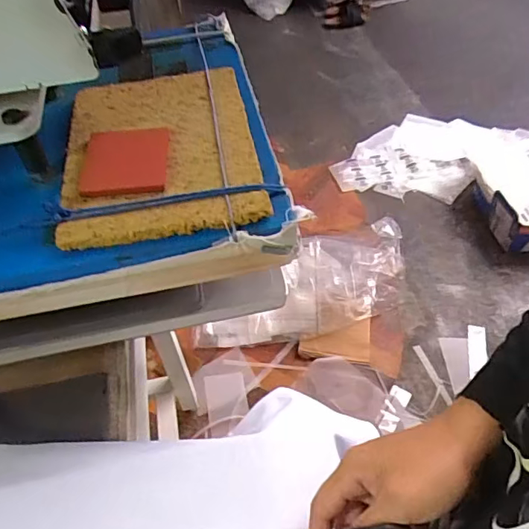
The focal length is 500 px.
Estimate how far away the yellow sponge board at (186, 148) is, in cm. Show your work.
Edge pixels: (55, 231), (270, 198)
Physical span: about 21.4 cm
Apparent span = sqrt((270 - 55)^2 + (231 - 198)^2) = 218 px
Depth = focal length * physical span / apparent span = 500 * 21.4 / 218 = 49.1 cm
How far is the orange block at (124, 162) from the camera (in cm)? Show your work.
Edge pixels: (81, 164), (167, 164)
Physical span: about 8.1 cm
Apparent span = 167 - 81 = 86 px
Depth = focal length * physical span / apparent span = 500 * 8.1 / 86 = 47.1 cm
